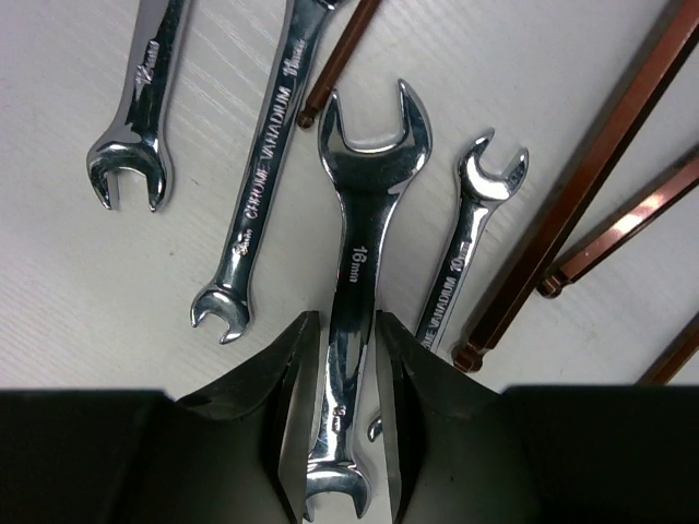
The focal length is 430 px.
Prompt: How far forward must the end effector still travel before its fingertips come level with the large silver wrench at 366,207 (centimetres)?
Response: 1.6

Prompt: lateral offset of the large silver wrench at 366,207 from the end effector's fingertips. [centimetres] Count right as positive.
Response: 0.6

